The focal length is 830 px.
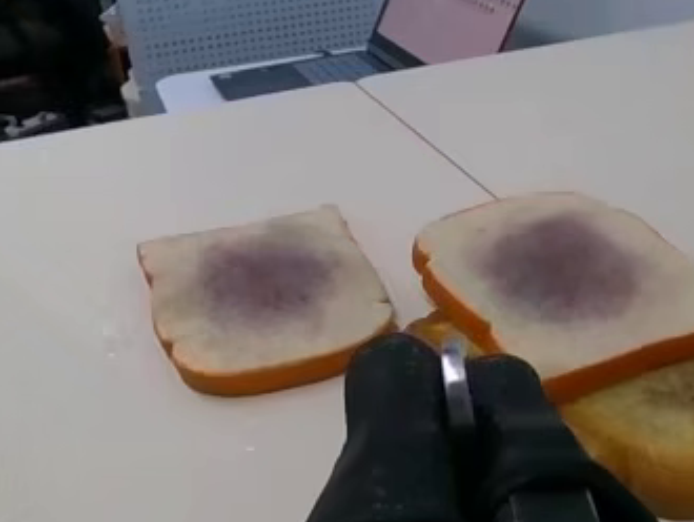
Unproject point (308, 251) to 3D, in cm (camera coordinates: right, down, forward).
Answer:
(-2.0, -0.4, 43.5)

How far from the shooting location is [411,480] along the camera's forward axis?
0.227 ft

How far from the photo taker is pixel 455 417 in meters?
0.086

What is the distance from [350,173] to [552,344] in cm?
25.7

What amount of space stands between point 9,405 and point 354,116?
36.3 centimetres

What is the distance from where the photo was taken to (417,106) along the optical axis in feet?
2.132

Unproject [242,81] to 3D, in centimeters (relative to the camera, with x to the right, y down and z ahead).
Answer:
(-15.2, -26.1, 124.3)

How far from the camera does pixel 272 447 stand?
0.325 m

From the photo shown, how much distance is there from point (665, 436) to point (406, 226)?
0.719ft

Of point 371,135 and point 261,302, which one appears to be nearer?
point 261,302

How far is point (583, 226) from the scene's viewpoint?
399 millimetres

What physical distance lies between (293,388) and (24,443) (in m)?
0.113

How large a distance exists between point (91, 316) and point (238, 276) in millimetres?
76

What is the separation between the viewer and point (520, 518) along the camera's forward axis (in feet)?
0.213

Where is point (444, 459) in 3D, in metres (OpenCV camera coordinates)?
(0.009, 0.018, 0.075)

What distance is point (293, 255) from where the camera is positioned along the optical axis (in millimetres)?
434

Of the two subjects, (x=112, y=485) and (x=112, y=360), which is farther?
(x=112, y=360)

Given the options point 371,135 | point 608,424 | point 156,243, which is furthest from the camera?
point 371,135

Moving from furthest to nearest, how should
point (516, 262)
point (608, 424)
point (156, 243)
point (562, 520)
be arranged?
1. point (156, 243)
2. point (516, 262)
3. point (608, 424)
4. point (562, 520)

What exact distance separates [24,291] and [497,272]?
24.8cm

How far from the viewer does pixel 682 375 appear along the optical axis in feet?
1.038

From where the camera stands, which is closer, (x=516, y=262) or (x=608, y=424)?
(x=608, y=424)

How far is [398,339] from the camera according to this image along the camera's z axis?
9.9 cm
